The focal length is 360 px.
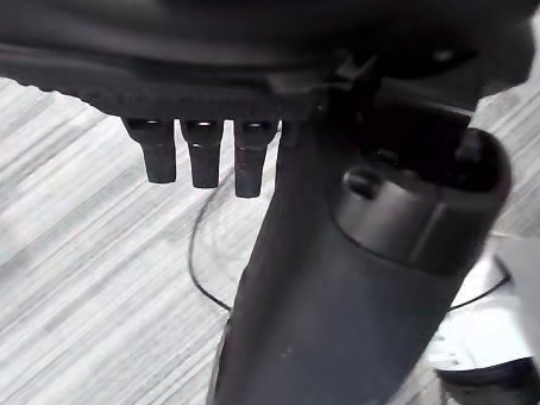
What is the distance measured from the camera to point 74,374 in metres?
0.575

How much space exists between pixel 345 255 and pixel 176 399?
0.600m

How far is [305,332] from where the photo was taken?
93 mm

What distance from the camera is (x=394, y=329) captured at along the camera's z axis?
0.087 m

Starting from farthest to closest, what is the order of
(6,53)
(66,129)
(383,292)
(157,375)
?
(66,129), (157,375), (383,292), (6,53)

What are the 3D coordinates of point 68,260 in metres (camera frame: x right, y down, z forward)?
(-0.362, 0.103, 0.615)

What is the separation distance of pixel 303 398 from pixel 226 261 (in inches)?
20.13

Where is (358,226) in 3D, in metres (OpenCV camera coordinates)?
(0.017, 0.005, 0.072)

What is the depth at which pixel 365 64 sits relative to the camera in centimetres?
6.3

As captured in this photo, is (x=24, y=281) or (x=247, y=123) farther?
(x=24, y=281)

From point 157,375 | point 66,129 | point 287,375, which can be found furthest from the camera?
point 66,129

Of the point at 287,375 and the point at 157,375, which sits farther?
the point at 157,375

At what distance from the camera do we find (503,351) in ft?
1.120

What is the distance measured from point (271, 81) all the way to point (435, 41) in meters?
0.027

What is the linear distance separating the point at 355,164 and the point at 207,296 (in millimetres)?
569

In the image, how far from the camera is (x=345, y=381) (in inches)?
3.99

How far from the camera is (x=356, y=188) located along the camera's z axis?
0.069 m

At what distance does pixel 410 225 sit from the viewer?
0.068 metres

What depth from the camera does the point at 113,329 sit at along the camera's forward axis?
58.9cm

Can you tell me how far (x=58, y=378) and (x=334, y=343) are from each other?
65.8 cm

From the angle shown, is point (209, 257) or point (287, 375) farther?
point (209, 257)

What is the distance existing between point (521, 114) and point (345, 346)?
0.715 m

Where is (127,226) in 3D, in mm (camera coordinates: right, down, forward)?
(-258, 44, 625)
